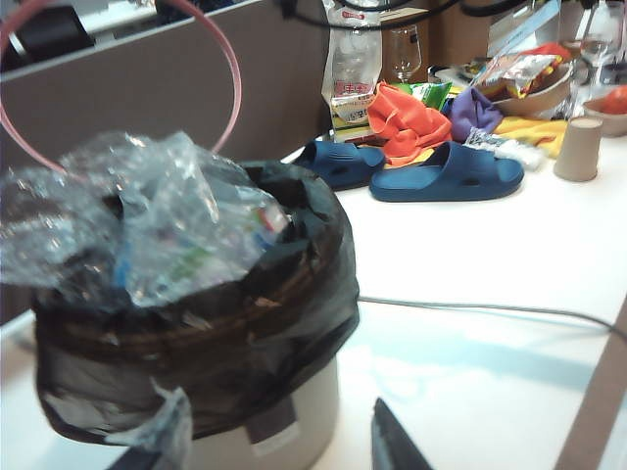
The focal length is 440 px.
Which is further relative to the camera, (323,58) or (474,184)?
(323,58)

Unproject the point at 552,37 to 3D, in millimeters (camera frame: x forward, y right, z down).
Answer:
(1214, 626, -541)

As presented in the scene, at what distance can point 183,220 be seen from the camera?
0.932 ft

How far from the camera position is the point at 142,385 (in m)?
0.284

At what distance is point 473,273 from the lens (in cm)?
65.2

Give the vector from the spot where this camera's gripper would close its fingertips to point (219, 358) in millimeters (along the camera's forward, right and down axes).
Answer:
(185, -55, 39)

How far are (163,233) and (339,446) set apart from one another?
0.998 feet

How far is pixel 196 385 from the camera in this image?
0.290 meters

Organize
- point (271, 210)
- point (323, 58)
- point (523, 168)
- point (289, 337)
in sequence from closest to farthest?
point (289, 337), point (271, 210), point (523, 168), point (323, 58)

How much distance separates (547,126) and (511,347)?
0.559 metres

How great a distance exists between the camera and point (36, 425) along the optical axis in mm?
545

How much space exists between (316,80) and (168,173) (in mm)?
773

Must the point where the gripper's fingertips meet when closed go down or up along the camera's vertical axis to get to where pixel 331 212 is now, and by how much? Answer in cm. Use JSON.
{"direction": "up", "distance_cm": 5.6}

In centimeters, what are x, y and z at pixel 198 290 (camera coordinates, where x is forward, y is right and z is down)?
(27.8, -7.7, 3.4)

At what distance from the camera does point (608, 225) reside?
694mm

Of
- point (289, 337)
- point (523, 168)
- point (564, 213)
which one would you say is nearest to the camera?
point (289, 337)

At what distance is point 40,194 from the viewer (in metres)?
0.300

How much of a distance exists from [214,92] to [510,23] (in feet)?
4.188

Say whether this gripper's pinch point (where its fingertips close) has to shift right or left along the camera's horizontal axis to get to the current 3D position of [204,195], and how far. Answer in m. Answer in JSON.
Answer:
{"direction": "left", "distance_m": 0.065}

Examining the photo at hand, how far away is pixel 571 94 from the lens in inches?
36.87

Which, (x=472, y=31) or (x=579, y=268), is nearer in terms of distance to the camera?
(x=579, y=268)

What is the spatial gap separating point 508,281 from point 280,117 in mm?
576

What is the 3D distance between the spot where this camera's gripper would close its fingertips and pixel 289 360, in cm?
24.3

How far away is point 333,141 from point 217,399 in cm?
79.2

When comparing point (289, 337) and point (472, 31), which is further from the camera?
point (472, 31)

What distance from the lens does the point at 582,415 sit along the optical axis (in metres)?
0.465

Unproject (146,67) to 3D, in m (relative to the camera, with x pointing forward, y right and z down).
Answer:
(0.696, -0.273, -0.264)
